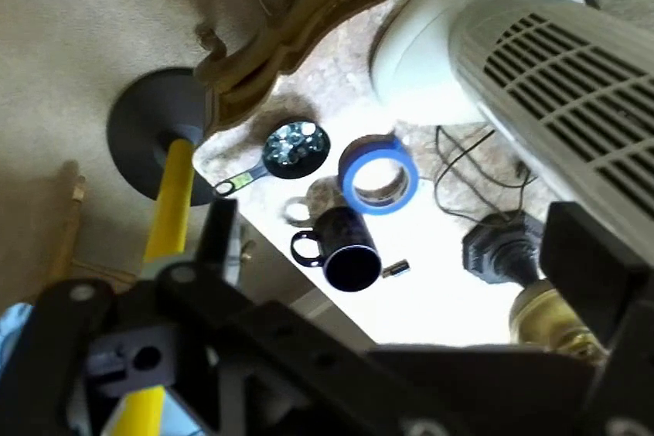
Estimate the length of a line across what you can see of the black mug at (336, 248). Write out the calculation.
Physical size ≈ 11.6 cm
Edge pixels: (316, 221), (366, 288)
Apparent size = √((366 - 316)² + (288 - 221)²) = 84 px
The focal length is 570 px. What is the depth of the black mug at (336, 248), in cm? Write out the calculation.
Distance = focal length × physical size / apparent size = 570 × 11.6 / 84 = 78.7 cm
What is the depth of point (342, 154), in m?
0.786
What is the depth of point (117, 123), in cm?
132.3
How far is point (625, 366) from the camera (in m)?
0.083
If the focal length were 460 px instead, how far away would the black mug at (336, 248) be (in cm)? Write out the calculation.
Distance = focal length × physical size / apparent size = 460 × 11.6 / 84 = 63.5 cm
